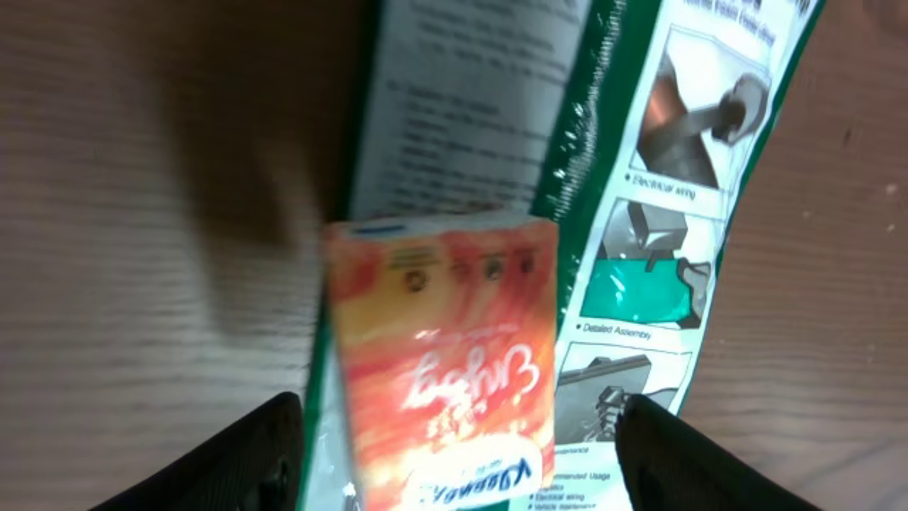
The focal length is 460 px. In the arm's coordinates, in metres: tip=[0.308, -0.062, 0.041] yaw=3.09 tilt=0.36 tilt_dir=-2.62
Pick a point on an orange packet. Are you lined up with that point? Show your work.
Orange packet: pixel (443, 278)
Spot straight below the gripper: (441, 399)
Gap right in the picture ≈ 0.001 m
Gap up in the picture ≈ 0.028 m
Picture right, in the arm's axes = (cos(yaw), sin(yaw)) = (cos(3.09), sin(3.09)) = (-0.999, 0.052)
Picture up, in the arm's axes = (-sin(yaw), cos(yaw)) = (-0.052, -0.999)
Move = gap right · picture right + gap up · picture up = 0.001 · (-0.999, 0.052) + 0.028 · (-0.052, -0.999) = (-0.002, -0.028) m
Goal = tip + move = (0.308, -0.062) + (-0.002, -0.028) = (0.306, -0.090) m
Distance to move = √((-0.002)² + (-0.028)²) = 0.028 m
Lined up (within 0.02 m)? 0.028 ≥ 0.02, so no
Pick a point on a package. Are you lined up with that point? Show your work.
Package: pixel (663, 73)
Spot straight below the gripper: (441, 399)
Gap right in the picture ≈ 0.071 m
Gap up in the picture ≈ 0.075 m
Picture right, in the arm's axes = (cos(yaw), sin(yaw)) = (cos(3.09), sin(3.09)) = (-0.999, 0.052)
Picture up, in the arm's axes = (-sin(yaw), cos(yaw)) = (-0.052, -0.999)
Move = gap right · picture right + gap up · picture up = 0.071 · (-0.999, 0.052) + 0.075 · (-0.052, -0.999) = (-0.075, -0.071) m
Goal = tip + move = (0.308, -0.062) + (-0.075, -0.071) = (0.233, -0.133) m
Distance to move = √((-0.075)² + (-0.071)²) = 0.103 m
Lined up (within 0.02 m)? 0.103 ≥ 0.02, so no
